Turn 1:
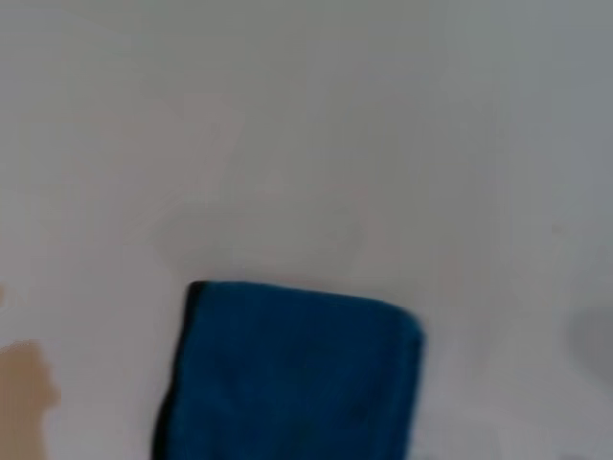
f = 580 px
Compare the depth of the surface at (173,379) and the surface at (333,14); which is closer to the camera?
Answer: The surface at (173,379)
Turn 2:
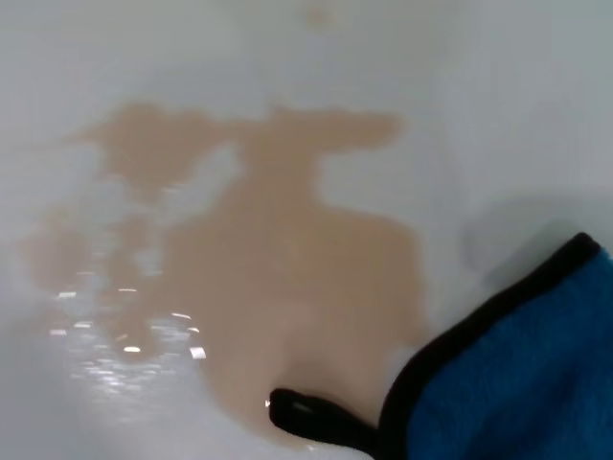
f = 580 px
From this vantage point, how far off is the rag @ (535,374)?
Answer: 20.0cm
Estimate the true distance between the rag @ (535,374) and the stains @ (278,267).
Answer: 9.6cm
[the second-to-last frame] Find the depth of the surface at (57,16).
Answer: 43.0cm
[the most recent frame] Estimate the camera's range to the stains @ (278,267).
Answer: 20.6cm
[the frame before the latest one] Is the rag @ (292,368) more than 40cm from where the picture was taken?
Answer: Nope
